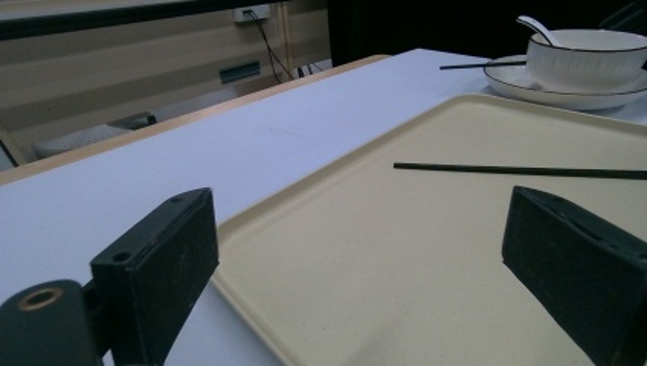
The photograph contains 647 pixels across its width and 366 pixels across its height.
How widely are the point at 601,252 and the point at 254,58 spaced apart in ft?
5.284

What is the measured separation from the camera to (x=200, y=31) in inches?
52.39

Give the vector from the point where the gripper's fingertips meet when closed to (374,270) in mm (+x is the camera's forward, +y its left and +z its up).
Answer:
(88, -21, -46)

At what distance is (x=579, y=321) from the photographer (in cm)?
7.1

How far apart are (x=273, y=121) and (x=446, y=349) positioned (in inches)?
12.63

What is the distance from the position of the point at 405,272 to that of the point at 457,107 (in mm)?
275

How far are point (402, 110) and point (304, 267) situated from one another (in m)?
0.272

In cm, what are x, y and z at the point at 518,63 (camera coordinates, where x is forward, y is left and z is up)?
(44.6, -26.3, 16.3)

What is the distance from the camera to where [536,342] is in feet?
0.517

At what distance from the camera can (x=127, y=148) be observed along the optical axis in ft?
1.228

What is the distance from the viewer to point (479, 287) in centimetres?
18.6

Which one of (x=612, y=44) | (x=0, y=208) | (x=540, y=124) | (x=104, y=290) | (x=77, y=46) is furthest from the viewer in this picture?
(x=77, y=46)

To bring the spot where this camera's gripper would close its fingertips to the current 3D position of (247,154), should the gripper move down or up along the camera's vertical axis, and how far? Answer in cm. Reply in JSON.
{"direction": "up", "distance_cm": 3.7}

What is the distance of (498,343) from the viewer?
158 mm

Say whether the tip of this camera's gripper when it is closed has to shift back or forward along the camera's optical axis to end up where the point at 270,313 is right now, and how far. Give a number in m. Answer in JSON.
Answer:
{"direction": "forward", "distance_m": 0.067}

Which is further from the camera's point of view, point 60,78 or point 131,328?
point 60,78

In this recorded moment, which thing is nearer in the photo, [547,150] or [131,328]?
[131,328]

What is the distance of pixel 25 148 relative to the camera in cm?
113.5

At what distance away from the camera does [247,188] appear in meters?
0.288

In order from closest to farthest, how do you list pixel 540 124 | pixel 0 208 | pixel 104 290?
pixel 104 290
pixel 0 208
pixel 540 124

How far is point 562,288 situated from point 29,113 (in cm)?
148.7

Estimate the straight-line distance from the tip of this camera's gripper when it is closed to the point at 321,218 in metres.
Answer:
0.133

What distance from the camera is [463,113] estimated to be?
0.388 metres

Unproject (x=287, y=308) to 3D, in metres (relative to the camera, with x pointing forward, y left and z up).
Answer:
(0.183, 0.020, -0.069)

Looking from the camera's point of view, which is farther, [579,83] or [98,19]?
[98,19]

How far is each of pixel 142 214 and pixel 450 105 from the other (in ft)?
1.150

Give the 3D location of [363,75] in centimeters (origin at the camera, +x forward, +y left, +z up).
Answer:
(55.1, -6.7, 18.0)
